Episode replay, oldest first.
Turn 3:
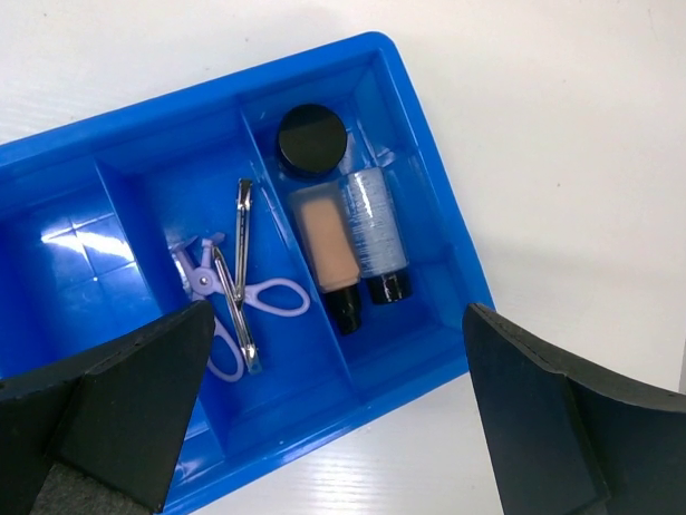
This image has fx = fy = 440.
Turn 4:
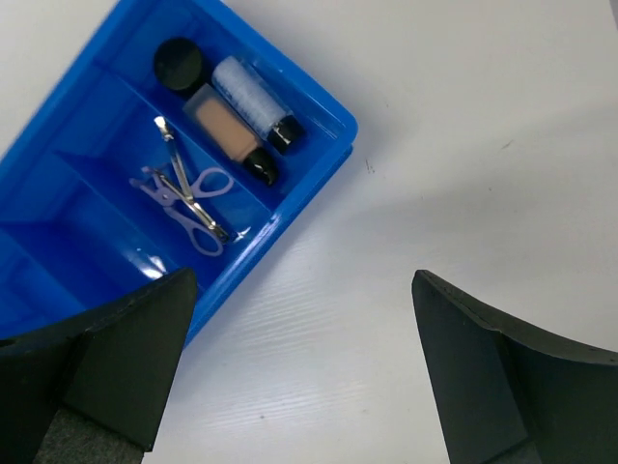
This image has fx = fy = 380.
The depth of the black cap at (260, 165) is 0.321 m.
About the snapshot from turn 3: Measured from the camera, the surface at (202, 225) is 0.295 m away.
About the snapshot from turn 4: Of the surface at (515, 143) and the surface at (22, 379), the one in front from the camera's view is the surface at (22, 379).
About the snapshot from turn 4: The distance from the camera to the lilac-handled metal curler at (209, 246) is 0.352 m.
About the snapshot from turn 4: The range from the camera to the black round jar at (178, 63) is 0.319 m.
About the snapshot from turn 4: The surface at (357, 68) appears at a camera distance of 0.339 m.
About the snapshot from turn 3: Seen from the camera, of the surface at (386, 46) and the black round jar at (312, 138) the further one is the black round jar at (312, 138).
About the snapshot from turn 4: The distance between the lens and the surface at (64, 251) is 0.350 m.
